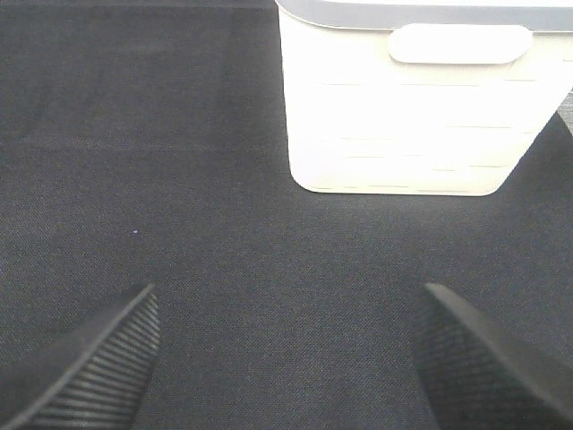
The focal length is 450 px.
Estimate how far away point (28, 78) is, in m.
0.566
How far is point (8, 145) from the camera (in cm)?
49.3
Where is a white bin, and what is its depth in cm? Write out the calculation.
Pixel: (404, 125)
Edges: (285, 98), (564, 98)
Span in pixels = 564 - 285 = 279 px
True span ~ 21.0 cm
Depth = focal length * true span / span in pixels = 450 * 21.0 / 279 = 33.9 cm
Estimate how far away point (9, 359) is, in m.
0.349
